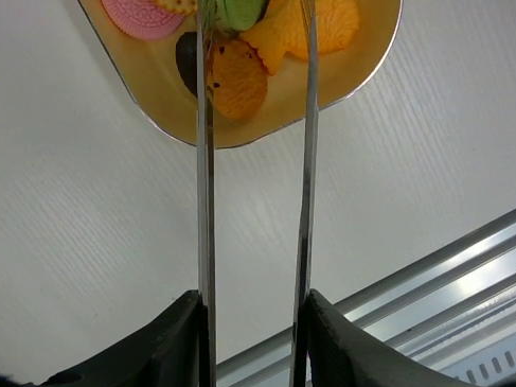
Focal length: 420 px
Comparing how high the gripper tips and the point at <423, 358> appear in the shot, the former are higher.
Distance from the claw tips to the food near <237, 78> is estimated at 12.7cm.
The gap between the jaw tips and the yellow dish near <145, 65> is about 14.4cm.
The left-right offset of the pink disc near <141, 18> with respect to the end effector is 5.6cm to the left.
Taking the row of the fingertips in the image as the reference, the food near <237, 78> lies above it.
